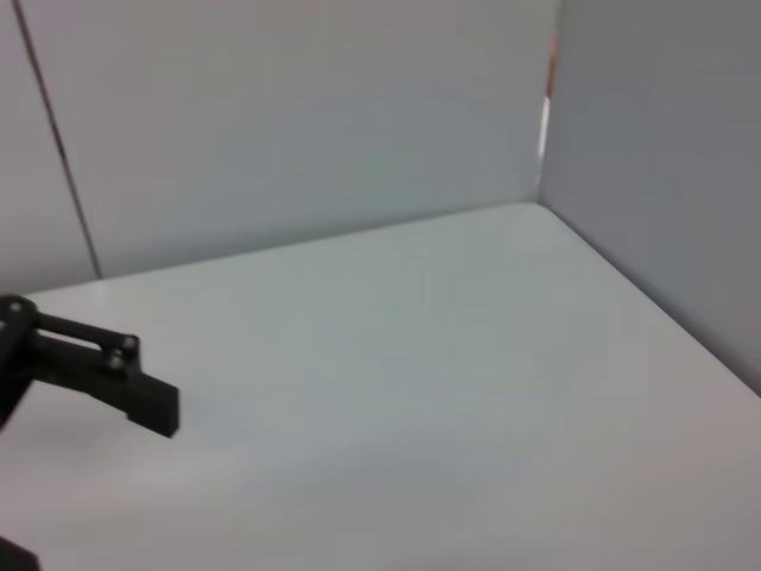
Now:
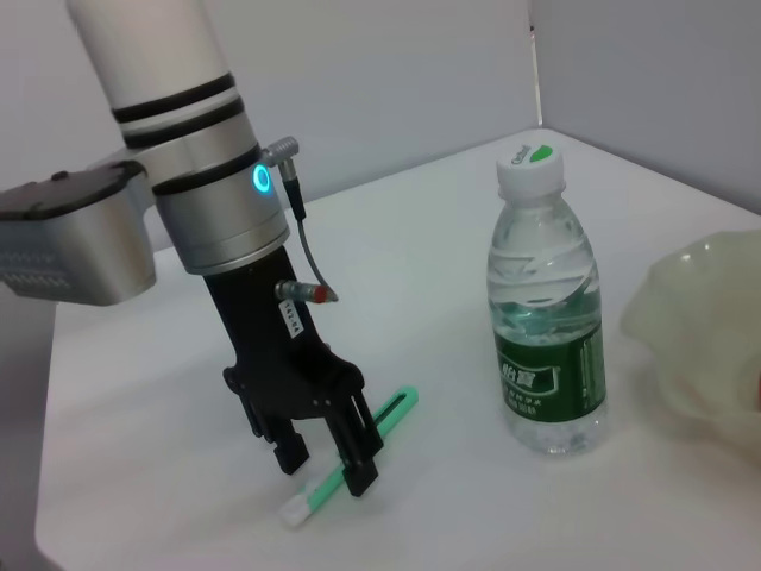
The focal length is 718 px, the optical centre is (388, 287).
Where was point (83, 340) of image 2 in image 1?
out of view
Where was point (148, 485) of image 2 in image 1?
out of view
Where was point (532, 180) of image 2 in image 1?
out of view
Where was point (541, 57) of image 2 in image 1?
[559, 118]
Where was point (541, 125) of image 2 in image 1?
[536, 199]
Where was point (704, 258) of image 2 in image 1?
out of view
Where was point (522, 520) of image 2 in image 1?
out of view
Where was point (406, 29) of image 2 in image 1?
[387, 52]
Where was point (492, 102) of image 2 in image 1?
[484, 163]
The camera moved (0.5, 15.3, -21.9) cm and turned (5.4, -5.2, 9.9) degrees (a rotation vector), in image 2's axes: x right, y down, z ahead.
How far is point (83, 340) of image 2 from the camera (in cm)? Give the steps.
In image 1: out of view, so can't triangulate
Depth by eye ≈ 65.4 cm
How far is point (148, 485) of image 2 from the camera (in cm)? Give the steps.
In image 1: out of view, so can't triangulate
Depth by eye ≈ 46.8 cm
